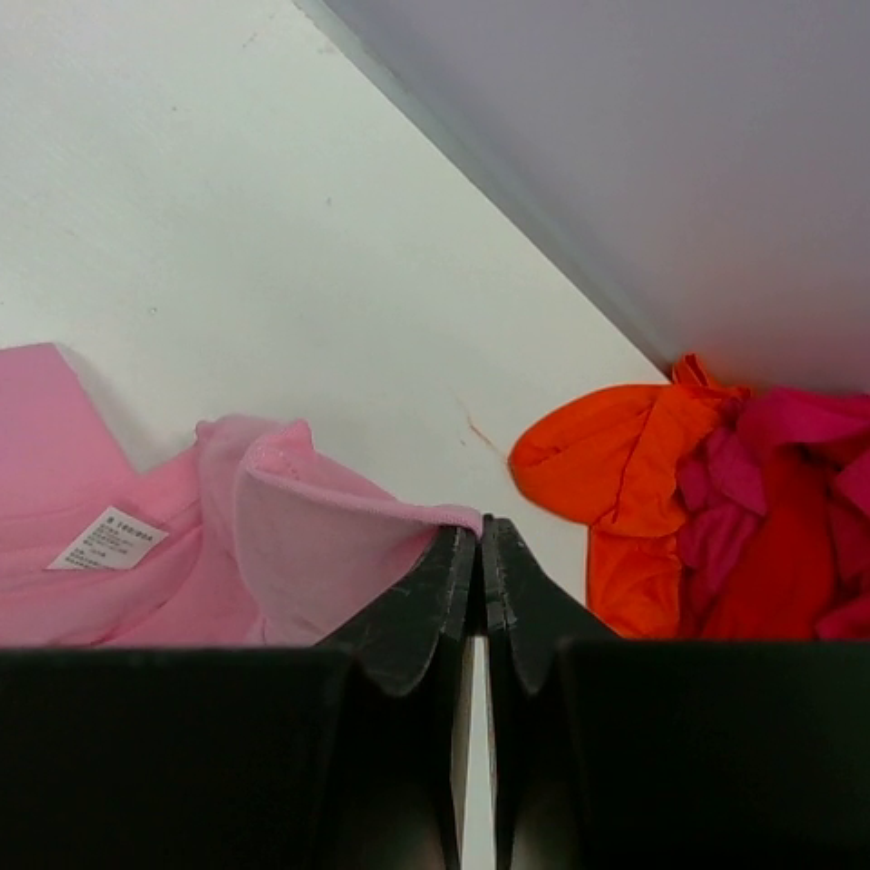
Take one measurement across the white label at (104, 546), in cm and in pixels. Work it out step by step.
Real span ≈ 2.7 cm
Edge pixels: (87, 527), (126, 570)
Apparent span = √((126 - 87)² + (570 - 527)²) = 58 px
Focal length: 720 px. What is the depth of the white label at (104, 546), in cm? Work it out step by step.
Distance from the camera = focal length · real span / apparent span = 720 · 2.7 / 58 = 33.5 cm
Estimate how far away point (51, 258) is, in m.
0.36
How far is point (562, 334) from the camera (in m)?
0.56
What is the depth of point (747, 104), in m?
0.41
